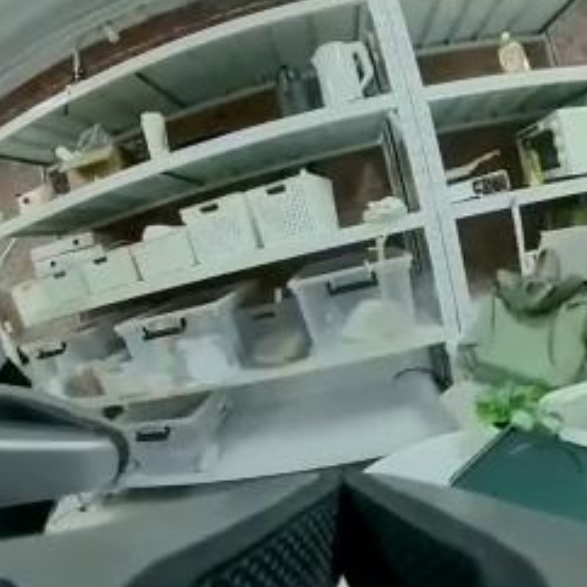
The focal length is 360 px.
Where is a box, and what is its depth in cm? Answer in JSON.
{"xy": [355, 299], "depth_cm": 123.8}
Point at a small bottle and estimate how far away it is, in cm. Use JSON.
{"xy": [513, 59], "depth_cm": 119.4}
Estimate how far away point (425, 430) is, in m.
1.43
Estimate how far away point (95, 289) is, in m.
1.33
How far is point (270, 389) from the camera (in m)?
1.98
